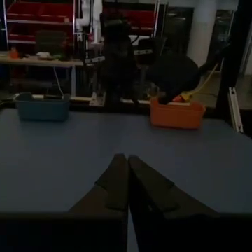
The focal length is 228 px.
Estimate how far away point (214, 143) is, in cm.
56.7
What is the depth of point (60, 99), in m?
0.708
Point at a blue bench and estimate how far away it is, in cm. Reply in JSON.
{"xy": [24, 161], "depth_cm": 44.9}
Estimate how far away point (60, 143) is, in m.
0.526
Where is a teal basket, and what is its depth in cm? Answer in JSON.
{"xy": [42, 106], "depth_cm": 62.3}
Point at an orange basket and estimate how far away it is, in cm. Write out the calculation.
Position in the image: (176, 113)
Opposite edges: (149, 111), (203, 116)
Size in the image = √((203 - 149)² + (116 - 111)²) = 54 px
True size ≈ 14.4 cm
Depth = focal length · true size / size in the image = 228 · 14.4 / 54 = 60.8 cm
